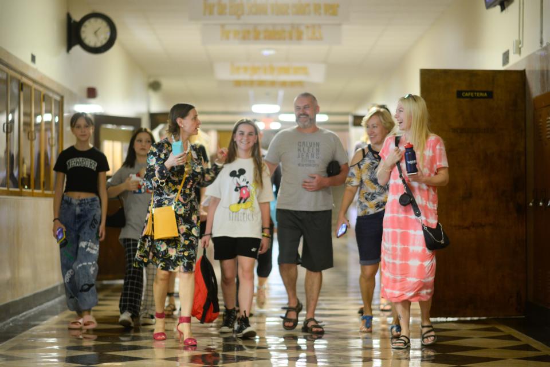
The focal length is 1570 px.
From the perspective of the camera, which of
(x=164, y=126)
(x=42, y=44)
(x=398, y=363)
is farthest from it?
(x=164, y=126)

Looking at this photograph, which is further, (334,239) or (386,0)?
(334,239)

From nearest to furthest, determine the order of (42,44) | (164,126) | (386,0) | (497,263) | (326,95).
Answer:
(497,263), (42,44), (386,0), (164,126), (326,95)

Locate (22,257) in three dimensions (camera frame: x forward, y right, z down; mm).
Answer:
(13039, -2097, 619)

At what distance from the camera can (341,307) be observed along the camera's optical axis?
13.7m

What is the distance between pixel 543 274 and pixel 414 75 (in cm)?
1225

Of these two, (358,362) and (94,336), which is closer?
(358,362)

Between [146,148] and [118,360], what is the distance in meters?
3.65

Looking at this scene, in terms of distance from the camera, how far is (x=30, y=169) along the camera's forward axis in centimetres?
1401

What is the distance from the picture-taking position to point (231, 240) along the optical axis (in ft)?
33.1

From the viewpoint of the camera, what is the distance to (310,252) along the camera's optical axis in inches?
425

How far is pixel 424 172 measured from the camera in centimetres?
906

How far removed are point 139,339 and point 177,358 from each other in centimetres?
155

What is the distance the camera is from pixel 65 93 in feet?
54.6

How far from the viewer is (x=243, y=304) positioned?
9.98 m

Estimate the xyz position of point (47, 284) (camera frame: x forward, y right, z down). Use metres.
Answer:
(14.87, -2.16, 0.96)

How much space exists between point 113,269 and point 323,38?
12.2 ft

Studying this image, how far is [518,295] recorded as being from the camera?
12047mm

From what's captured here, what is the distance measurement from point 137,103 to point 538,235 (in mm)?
16711

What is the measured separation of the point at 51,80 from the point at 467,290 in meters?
5.26

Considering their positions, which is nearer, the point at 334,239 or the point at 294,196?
the point at 294,196

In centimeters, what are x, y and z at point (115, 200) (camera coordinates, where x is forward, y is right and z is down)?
(1677, -170, 18)

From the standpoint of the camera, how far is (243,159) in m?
10.3
